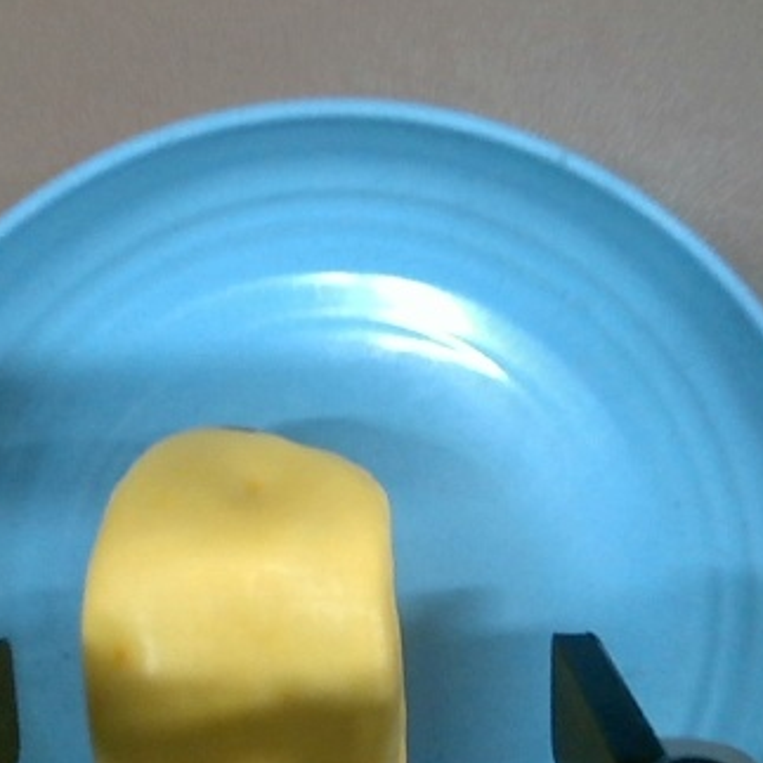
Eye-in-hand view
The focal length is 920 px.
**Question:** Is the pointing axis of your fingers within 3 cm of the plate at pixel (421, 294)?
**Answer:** Nope.

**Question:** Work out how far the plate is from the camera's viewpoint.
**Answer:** Approximately 18.5 cm.

